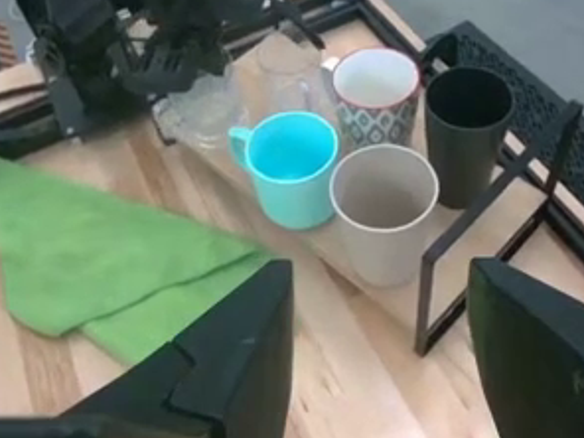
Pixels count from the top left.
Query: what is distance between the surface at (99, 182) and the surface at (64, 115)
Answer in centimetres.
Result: 10.9 cm
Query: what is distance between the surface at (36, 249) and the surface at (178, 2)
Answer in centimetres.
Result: 34.2 cm
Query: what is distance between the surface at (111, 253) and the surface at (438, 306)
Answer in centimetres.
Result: 35.3 cm
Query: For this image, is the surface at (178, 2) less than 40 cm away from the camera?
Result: No
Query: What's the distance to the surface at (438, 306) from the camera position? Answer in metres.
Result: 0.583 m
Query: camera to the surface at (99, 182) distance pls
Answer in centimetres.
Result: 77.6 cm
